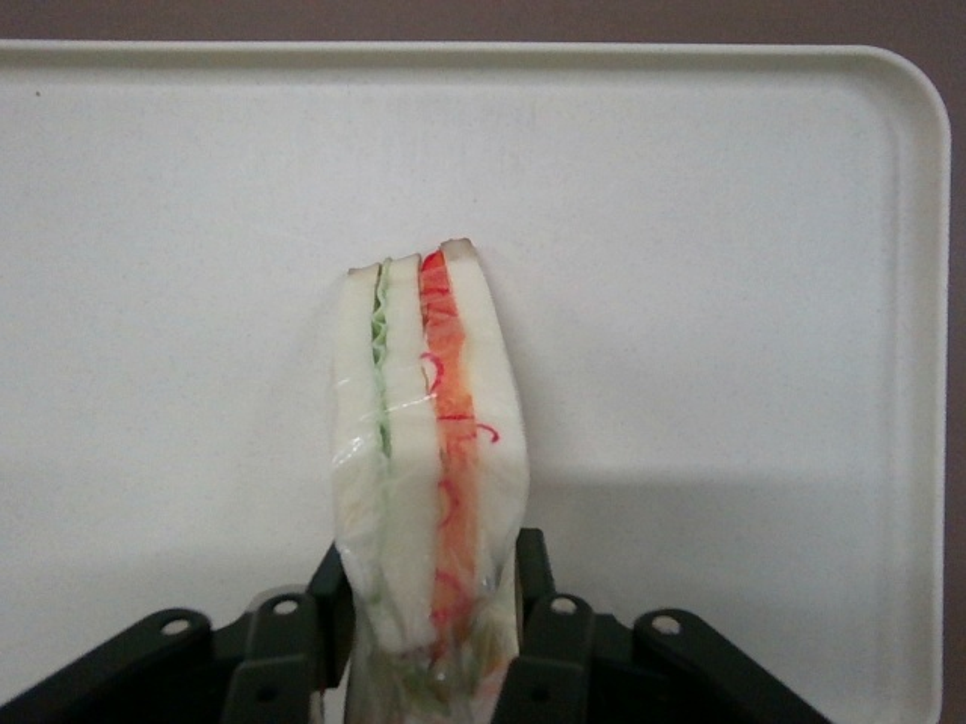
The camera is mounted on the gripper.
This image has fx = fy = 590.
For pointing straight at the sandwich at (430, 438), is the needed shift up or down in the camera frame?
The gripper should go up.
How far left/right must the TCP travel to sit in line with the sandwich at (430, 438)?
0.001 metres to the left or so.
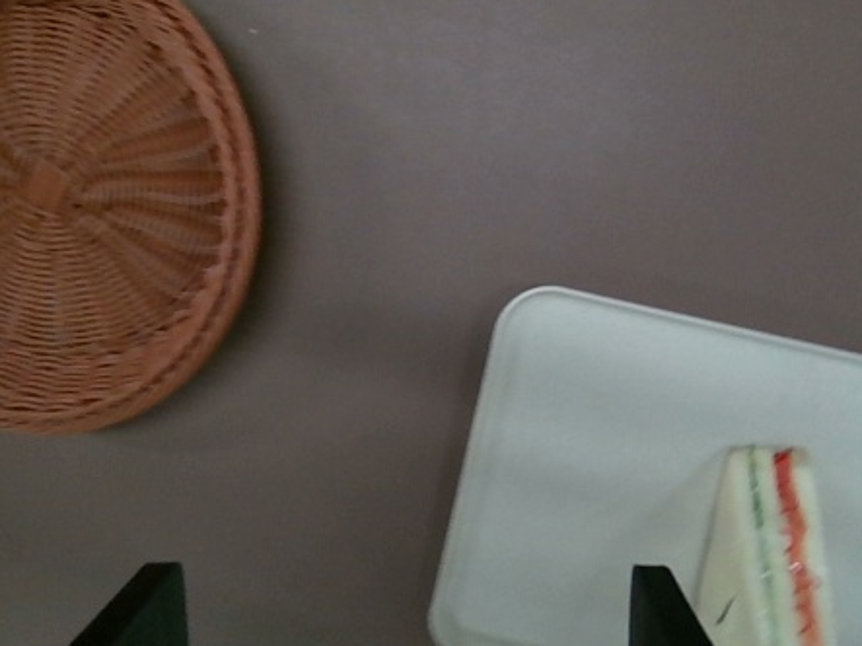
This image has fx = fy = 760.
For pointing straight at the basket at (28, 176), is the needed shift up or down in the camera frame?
The gripper should go up.
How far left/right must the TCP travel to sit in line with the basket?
0.264 metres to the left or so.
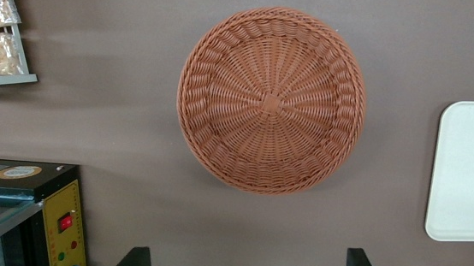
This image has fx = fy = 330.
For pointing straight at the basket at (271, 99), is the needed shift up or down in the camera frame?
The gripper should go up.
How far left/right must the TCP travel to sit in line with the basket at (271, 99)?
0.007 metres to the right or so.
